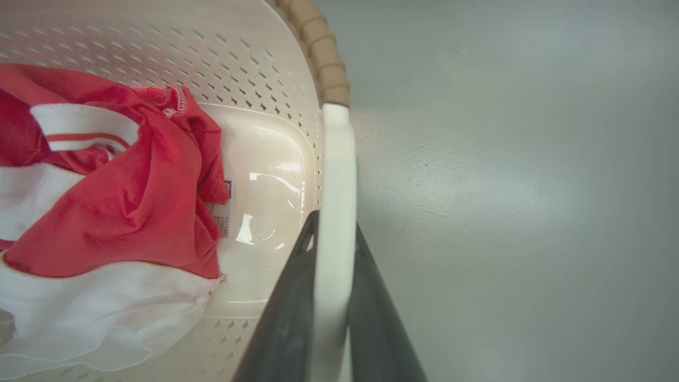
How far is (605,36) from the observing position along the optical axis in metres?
0.203

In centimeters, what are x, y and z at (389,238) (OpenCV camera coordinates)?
(4.2, 4.1, 21.8)

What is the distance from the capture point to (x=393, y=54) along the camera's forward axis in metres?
0.216

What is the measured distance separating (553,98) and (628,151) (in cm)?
7.6

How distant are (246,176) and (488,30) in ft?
0.756

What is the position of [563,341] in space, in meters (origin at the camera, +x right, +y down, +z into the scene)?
(0.182, 0.123, 0.203)

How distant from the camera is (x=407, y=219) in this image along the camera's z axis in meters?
0.218

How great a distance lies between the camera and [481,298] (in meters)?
0.210

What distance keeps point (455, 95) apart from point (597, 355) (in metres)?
0.244

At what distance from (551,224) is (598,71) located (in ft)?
0.432

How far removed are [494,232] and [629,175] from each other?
0.399 ft

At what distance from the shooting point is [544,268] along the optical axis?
20.9 centimetres

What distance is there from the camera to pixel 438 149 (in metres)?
0.215

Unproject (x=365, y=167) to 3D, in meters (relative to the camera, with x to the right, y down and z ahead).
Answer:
(0.022, -0.019, 0.220)

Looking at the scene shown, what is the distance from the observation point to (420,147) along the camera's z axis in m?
0.216

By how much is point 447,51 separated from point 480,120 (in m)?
0.063

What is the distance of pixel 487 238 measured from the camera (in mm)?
214

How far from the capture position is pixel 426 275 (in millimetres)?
215
